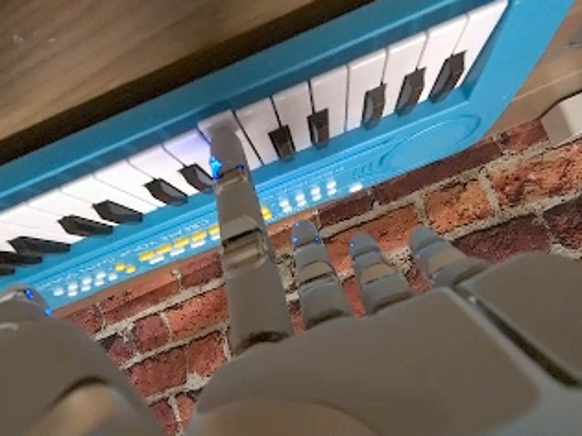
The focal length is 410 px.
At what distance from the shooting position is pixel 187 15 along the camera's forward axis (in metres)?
0.15

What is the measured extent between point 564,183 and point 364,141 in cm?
45.9

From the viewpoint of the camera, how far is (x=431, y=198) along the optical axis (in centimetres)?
60.1

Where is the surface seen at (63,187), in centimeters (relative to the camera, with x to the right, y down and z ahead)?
(-10.4, -1.3, 18.3)

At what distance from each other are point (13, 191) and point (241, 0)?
126 mm

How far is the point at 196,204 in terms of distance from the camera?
0.785 feet

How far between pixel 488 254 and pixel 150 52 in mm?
523

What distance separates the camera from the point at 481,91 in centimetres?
22.6

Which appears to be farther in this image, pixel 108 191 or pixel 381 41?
pixel 108 191

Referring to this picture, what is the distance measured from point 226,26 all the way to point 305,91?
40 millimetres

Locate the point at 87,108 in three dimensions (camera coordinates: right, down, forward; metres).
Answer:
(-0.092, -0.045, 0.181)

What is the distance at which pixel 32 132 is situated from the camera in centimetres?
18.2

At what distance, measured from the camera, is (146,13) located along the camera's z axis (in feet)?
0.47

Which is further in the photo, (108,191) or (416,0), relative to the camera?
(108,191)

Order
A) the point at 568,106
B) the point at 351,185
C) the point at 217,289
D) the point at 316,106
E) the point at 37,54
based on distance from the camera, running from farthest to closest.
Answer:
1. the point at 217,289
2. the point at 568,106
3. the point at 351,185
4. the point at 316,106
5. the point at 37,54

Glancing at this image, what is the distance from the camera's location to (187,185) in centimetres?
22.4

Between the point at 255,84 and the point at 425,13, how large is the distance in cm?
7.1

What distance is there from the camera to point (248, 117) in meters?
0.18

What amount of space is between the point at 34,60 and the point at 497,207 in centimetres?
57.1

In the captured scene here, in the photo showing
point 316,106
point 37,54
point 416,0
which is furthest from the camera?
point 316,106

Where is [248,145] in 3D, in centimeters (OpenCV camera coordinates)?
(-2.2, -3.3, 20.4)

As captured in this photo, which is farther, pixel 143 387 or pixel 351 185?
pixel 143 387

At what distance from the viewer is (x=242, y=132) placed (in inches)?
7.49
